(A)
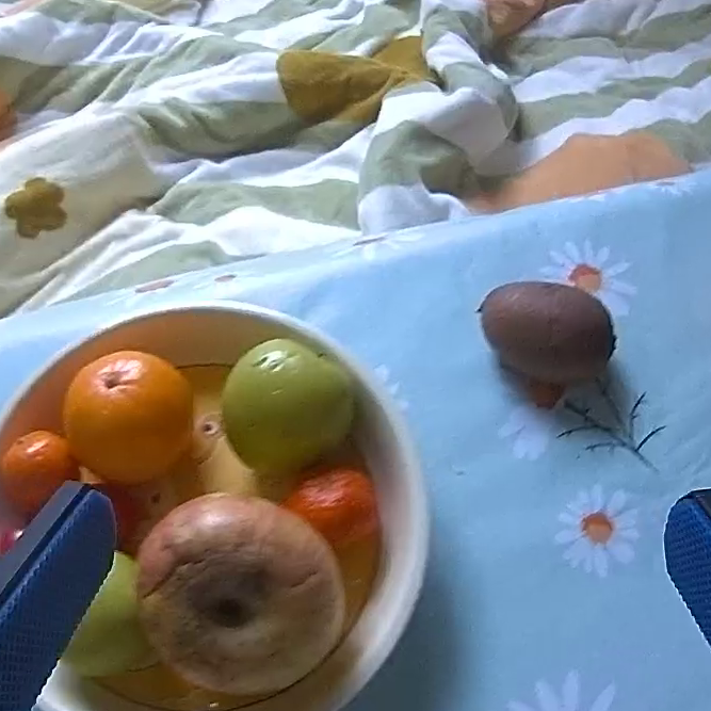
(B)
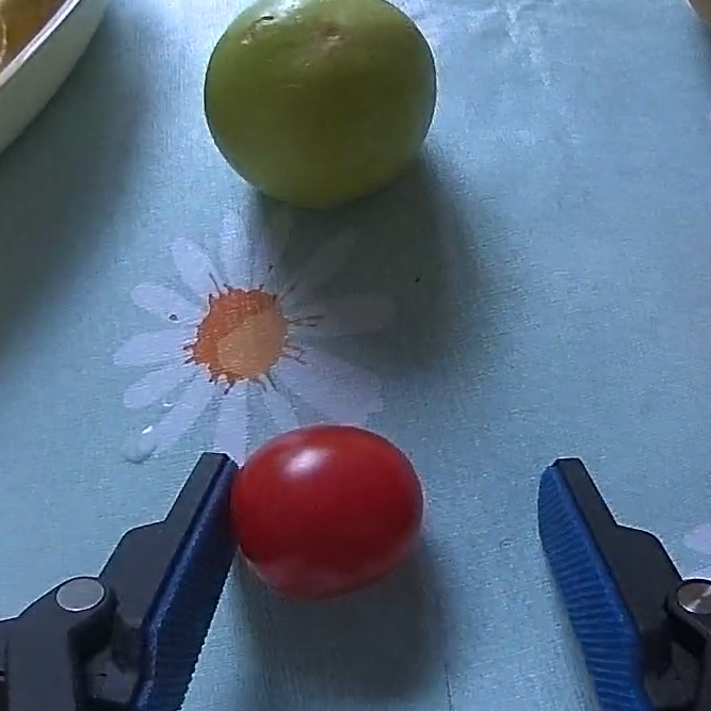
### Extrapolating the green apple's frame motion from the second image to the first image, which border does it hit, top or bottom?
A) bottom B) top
A)

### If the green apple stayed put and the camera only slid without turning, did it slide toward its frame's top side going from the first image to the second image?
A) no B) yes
A)

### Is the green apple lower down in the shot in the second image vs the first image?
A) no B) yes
A)

